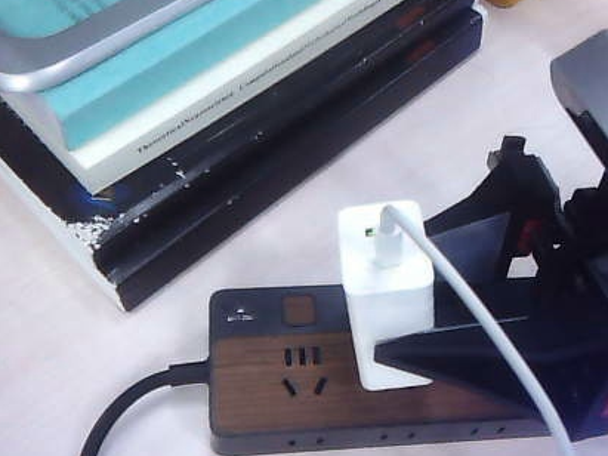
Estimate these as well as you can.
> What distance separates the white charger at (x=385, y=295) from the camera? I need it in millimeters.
235 mm.
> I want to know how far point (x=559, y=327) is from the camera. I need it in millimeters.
238 mm.
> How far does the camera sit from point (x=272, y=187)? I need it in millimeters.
374 mm.
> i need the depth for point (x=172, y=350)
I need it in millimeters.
337 mm.
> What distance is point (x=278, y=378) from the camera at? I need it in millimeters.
300 mm.
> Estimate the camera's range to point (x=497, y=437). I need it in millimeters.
318 mm.
